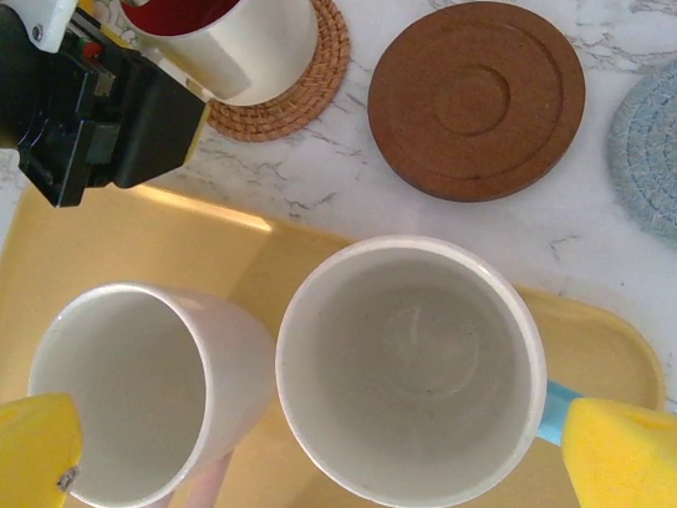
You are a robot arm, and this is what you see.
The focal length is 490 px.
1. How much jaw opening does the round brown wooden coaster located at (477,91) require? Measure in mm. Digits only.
108
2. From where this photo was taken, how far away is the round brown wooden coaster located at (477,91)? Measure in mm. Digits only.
259
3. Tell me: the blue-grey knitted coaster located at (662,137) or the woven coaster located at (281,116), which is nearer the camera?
blue-grey knitted coaster
